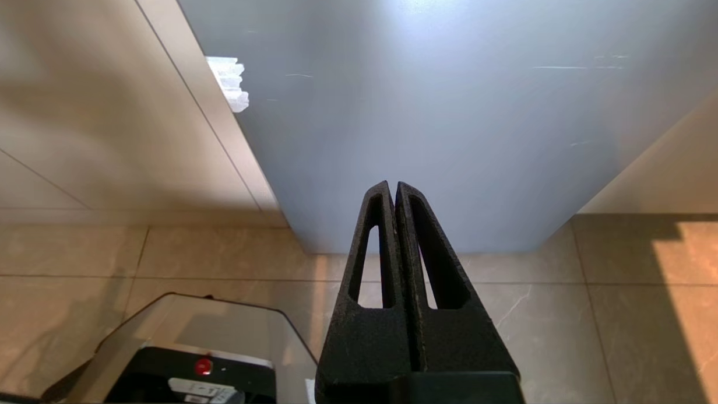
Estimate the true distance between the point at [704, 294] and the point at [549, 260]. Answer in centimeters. 39.6
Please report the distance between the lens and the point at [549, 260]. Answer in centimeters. 103.2
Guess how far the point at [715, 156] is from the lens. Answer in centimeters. 72.2
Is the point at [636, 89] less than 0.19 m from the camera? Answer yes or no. No
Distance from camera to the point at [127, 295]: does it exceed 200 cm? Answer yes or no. No
